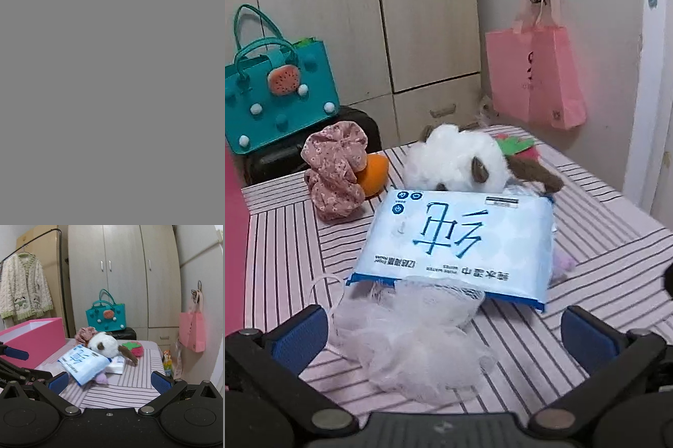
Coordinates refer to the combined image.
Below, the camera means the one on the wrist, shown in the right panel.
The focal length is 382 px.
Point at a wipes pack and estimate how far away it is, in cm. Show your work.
Location: (458, 248)
Opposite edges: (370, 229), (552, 251)
Span in pixels = √((552 - 370)² + (251 - 229)²) = 183 px
Actual span ≈ 12.0 cm
Depth = focal length × actual span / span in pixels = 382 × 12.0 / 183 = 25.0 cm
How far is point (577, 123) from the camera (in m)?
0.926
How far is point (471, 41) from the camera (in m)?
1.210
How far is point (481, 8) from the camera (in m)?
1.166
